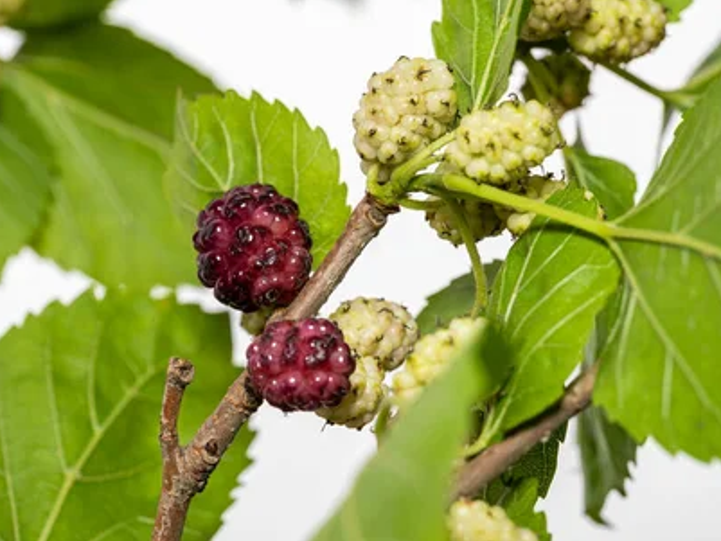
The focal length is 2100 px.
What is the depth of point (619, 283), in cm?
24.2
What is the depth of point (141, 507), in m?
0.30
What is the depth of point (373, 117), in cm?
25.3
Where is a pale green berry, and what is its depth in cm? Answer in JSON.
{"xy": [504, 142], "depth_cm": 24.4}
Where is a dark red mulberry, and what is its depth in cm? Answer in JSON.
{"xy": [252, 248], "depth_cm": 25.5}
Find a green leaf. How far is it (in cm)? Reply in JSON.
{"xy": [81, 443], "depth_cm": 30.7}
